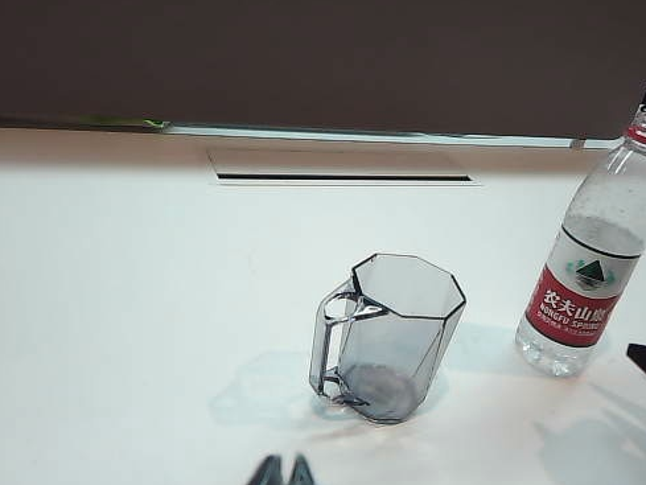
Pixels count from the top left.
Should the gripper move to the right or to the left in order to line up with the bottle located at <616, 205>? -> right
Lateral avoidance of the mug located at <402, 294>: which direction should the gripper move? -> left
To get to the mug located at <402, 294>, what vertical direction in the photo does the bottle located at <616, 205> need to move in? -> down
